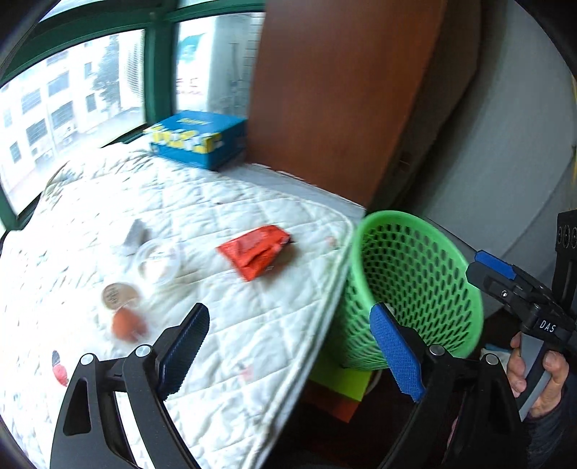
[request] in the photo, does the red wrapper near (254, 254) have to go down or up to get to the brown wooden panel near (335, 101)?
A: down
B: up
[reply] B
[request] The brown wooden panel near (335, 101): which way does the blue box near (198, 139) have to move to get there, right or left?
A: right
B: left
[reply] A
[request] Is the red wrapper near (254, 254) too wide for gripper fingers that max out at 0.1 m?
A: Yes
B: No
[reply] B
